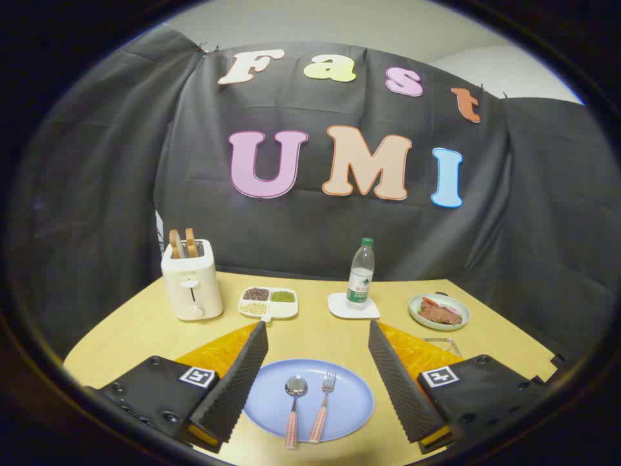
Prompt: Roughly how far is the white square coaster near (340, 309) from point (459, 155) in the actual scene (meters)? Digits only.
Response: 0.944

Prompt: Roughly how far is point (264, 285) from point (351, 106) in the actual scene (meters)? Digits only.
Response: 0.861

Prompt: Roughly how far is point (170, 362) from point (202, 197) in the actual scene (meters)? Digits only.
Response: 0.834

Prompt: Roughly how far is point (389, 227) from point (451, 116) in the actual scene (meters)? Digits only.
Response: 0.768

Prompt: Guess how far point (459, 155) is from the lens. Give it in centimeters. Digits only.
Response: 76.1

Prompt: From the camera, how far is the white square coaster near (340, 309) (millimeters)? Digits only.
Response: 544

